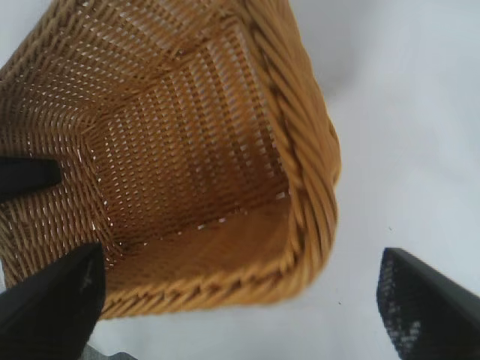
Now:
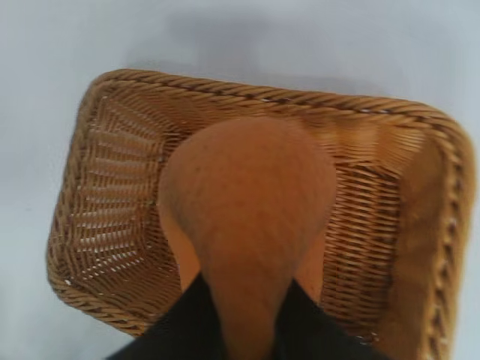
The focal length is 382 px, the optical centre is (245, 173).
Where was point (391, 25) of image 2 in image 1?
out of view
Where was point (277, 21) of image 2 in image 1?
out of view
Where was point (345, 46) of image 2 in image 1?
out of view
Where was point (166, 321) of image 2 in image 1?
on the gripper
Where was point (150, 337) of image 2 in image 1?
on the gripper
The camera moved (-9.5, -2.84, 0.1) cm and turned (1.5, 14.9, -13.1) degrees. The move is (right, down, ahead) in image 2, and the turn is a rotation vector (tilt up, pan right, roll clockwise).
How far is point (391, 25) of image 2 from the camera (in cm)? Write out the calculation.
Same point in image 1: out of view, so can't triangulate
Estimated depth ≈ 30.6 cm
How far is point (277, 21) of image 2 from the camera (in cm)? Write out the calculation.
Same point in image 1: out of view, so can't triangulate
Estimated depth ≈ 34.0 cm
